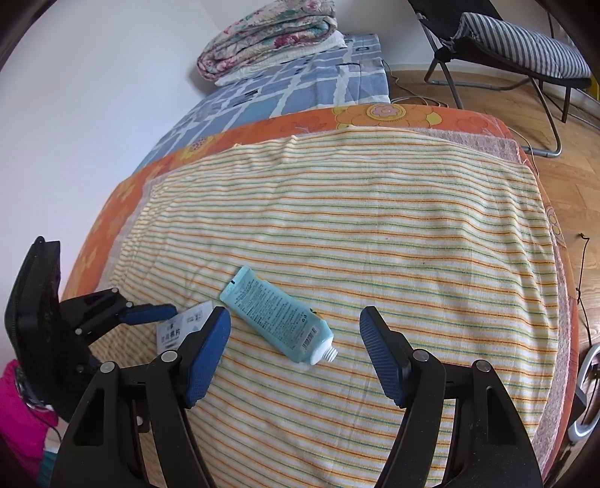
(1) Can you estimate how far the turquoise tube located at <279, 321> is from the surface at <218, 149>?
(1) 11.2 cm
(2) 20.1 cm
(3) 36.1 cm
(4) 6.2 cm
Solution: (3)
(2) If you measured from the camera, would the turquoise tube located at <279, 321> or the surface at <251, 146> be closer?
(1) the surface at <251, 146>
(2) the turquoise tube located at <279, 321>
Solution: (2)
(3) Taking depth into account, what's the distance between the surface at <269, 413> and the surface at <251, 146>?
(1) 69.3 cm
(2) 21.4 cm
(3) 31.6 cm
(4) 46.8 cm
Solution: (3)
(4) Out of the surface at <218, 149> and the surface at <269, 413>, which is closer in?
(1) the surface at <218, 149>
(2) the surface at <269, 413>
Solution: (2)
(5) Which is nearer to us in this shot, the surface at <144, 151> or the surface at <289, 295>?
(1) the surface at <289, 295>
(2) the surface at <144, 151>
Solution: (1)
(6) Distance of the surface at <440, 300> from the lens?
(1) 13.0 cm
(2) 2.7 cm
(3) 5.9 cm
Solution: (1)
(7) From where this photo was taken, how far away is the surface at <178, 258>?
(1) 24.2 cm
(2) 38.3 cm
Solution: (1)
